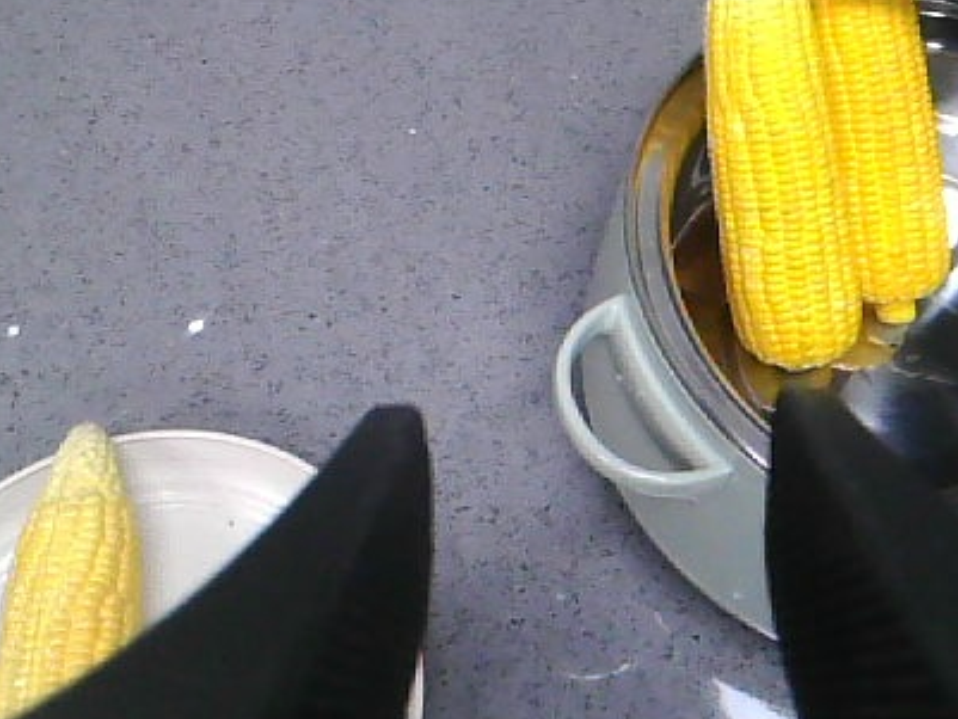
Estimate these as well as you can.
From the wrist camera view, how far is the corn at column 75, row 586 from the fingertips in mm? 331 millimeters.
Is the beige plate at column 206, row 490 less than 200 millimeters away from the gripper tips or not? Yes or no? No.
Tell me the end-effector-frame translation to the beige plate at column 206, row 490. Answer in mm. 146 millimeters left; 201 millimeters down; 281 millimeters forward.
